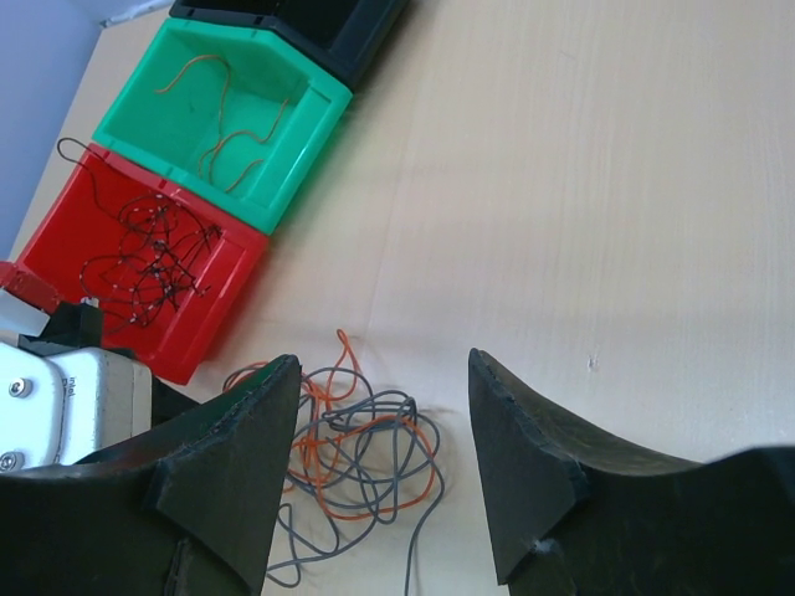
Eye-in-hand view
Question: Could you work out how far sideways the hand needs to shift to line up with the black bin @ (x=340, y=34)? I need it in cm. No need to be exact. Write numbers in words.
Answer: Three centimetres left.

Question: What depth does the camera see the black bin @ (x=340, y=34) at? I need it in cm. No need to be exact. Write numbers in words.
Answer: Thirty-four centimetres.

